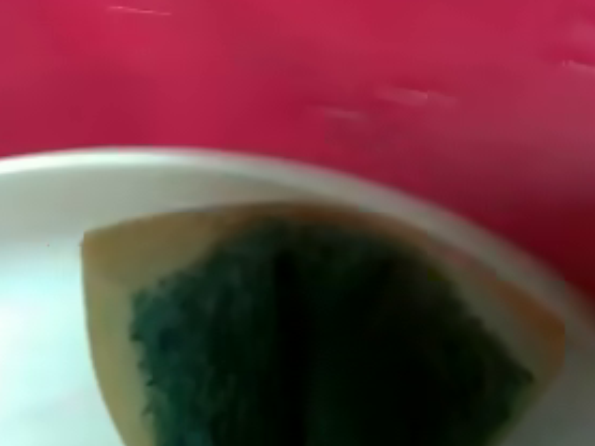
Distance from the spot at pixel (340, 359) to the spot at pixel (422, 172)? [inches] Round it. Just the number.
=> 2
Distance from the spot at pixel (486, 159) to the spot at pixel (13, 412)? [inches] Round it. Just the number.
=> 3
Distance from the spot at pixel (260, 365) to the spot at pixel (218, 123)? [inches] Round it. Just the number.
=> 2
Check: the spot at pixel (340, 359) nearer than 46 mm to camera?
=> Nope.
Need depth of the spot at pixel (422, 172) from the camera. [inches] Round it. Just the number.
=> 5
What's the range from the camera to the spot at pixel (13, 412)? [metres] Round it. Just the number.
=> 0.09
